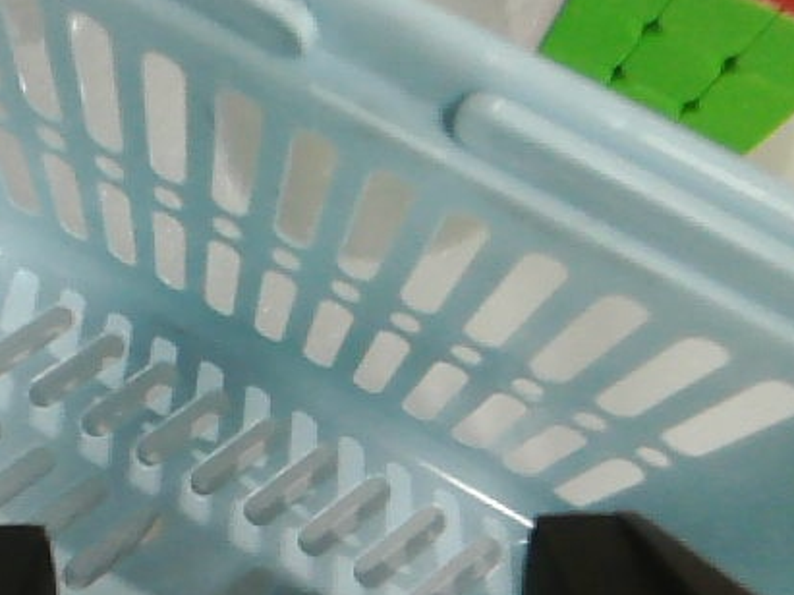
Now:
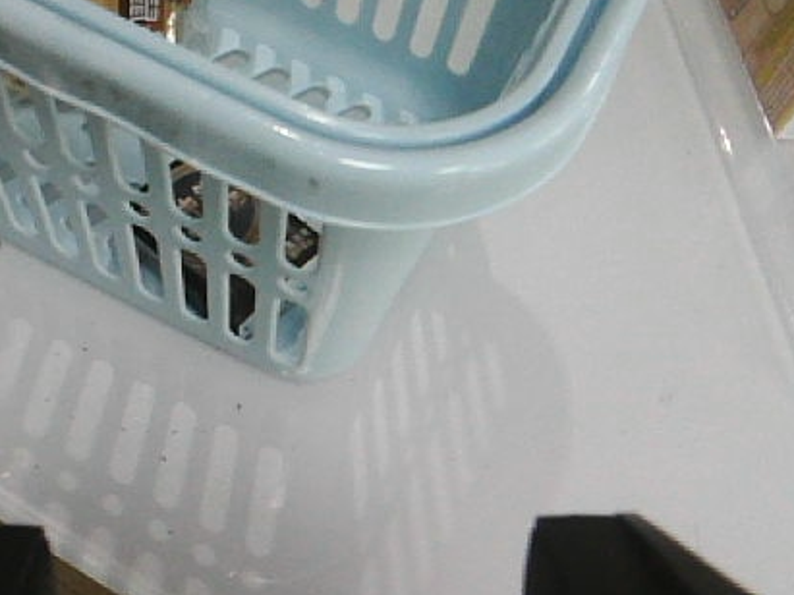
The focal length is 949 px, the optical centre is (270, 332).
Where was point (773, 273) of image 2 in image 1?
out of view
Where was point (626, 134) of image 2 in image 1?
hidden
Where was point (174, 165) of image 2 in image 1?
out of view
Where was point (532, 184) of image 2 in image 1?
out of view
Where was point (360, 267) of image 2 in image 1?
out of view
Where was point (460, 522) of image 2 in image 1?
out of view
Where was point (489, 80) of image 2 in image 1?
hidden
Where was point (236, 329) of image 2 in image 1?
out of view
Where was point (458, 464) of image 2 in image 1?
out of view
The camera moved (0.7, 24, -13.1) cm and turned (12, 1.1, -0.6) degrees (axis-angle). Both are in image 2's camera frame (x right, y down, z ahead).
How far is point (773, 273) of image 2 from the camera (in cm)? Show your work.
In image 1: out of view, so can't triangulate
Estimated depth ≈ 43.0 cm
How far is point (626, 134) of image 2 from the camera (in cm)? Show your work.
In image 1: hidden, so can't triangulate
Estimated depth ≈ 46.2 cm
